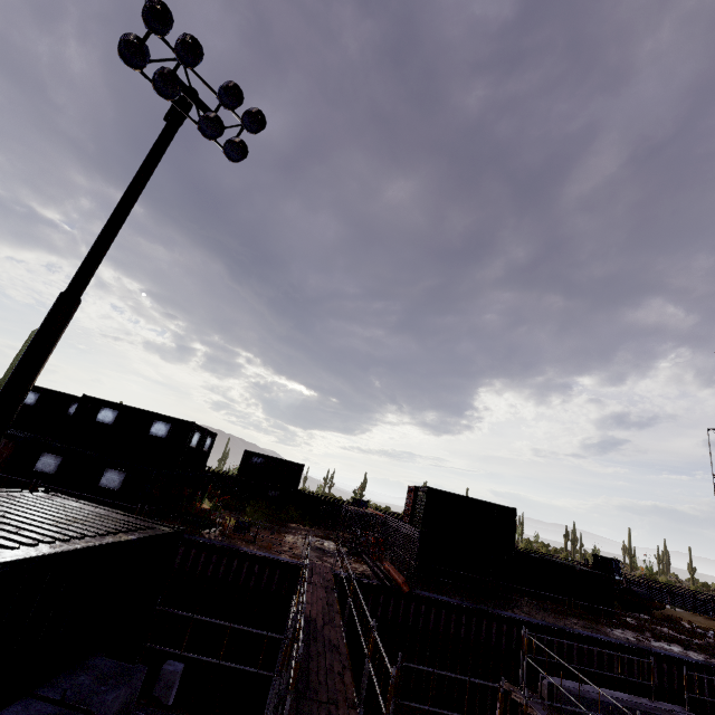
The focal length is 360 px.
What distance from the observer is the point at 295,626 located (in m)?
10.4

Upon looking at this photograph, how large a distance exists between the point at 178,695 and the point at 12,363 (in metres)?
26.9

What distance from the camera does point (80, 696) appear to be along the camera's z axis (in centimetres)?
314

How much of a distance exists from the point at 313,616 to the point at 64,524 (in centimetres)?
911

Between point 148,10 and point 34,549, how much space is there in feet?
30.5

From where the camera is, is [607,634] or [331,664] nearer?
[331,664]

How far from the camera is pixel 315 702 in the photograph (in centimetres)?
658

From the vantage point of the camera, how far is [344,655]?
8.73 meters

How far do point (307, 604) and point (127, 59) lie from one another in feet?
49.0

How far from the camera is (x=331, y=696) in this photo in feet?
22.5

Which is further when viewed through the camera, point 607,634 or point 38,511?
point 607,634

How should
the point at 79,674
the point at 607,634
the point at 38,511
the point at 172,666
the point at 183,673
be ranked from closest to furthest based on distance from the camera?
1. the point at 79,674
2. the point at 38,511
3. the point at 172,666
4. the point at 183,673
5. the point at 607,634

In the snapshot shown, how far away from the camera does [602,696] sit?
8859 mm

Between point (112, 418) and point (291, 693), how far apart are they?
60.1 feet

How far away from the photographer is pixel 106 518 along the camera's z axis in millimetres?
4891

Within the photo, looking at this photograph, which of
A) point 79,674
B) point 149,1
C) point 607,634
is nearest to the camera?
point 79,674

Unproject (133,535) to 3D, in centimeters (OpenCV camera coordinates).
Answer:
(-281, 223, 448)

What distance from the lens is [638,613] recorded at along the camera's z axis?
2488 cm

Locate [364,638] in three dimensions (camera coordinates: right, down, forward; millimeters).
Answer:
(328, 12673, 16125)

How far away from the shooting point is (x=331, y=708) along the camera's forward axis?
6500 millimetres

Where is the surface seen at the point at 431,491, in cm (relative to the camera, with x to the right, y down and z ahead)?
(490, 880, 2358)

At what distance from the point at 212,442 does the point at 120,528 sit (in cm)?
2042

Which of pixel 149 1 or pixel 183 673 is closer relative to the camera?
pixel 149 1
